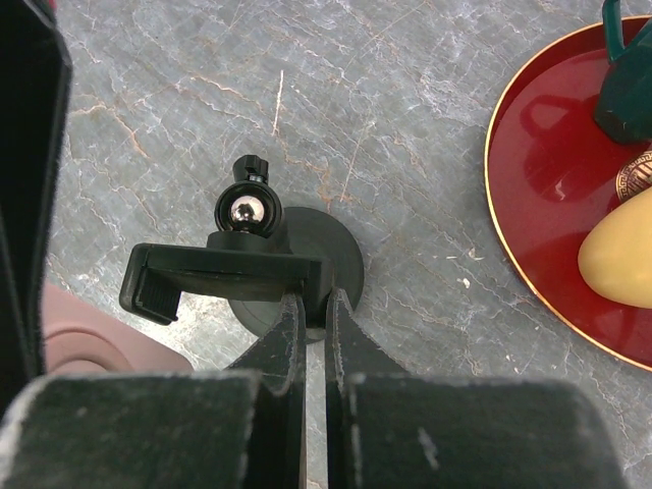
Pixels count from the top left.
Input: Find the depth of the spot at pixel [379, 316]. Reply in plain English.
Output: It's about 317 mm away.
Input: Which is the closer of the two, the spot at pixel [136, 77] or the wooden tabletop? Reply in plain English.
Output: I can't find the wooden tabletop in this picture.
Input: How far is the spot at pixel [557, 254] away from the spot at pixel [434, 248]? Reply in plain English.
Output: About 97 mm.
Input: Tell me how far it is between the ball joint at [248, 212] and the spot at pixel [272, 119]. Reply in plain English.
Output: approx 231 mm
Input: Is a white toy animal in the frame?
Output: no
